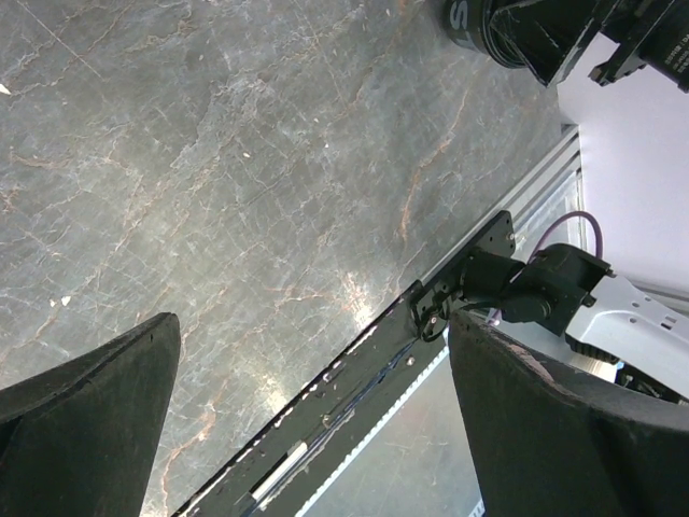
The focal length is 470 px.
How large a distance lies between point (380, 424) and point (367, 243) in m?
0.22

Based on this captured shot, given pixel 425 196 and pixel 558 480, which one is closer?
pixel 558 480

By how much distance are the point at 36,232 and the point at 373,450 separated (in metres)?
0.43

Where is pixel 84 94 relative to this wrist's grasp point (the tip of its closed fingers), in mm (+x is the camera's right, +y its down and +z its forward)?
(-147, -118, 122)

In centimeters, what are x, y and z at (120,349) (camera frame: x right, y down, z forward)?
(-5.2, 2.1, 10.4)

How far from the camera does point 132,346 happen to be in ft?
0.35

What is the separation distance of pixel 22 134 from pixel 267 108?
0.17 metres

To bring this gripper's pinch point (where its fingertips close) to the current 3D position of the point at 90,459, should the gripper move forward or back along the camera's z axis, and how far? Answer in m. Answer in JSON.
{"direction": "back", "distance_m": 0.062}

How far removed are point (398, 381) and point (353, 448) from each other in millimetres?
91

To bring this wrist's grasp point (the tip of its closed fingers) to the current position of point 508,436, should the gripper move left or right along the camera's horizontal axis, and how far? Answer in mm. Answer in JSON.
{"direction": "right", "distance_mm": 46}

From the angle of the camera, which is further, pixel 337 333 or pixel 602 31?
pixel 337 333

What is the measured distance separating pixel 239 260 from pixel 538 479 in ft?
1.01

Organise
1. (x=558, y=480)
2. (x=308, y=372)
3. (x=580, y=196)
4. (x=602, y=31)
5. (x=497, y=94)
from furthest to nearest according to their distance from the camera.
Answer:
(x=580, y=196) → (x=497, y=94) → (x=308, y=372) → (x=602, y=31) → (x=558, y=480)

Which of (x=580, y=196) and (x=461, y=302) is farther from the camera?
(x=580, y=196)

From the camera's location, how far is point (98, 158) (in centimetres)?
28.5

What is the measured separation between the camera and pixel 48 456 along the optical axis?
73 mm

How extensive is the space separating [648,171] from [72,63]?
28.52 inches

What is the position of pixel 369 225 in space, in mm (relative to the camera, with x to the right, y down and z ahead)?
(24, -32, 462)

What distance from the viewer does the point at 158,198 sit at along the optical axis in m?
0.32

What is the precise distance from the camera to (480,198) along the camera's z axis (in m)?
0.58

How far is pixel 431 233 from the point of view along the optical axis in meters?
0.53

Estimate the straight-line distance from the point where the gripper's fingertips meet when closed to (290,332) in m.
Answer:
0.28

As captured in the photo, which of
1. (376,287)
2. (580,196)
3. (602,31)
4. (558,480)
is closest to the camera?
(558,480)

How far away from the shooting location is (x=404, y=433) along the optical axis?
0.58m

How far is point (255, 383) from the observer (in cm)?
41.0

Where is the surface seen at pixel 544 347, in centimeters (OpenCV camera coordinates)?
(33.6, 15.0, 80.4)

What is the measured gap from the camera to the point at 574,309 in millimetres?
465
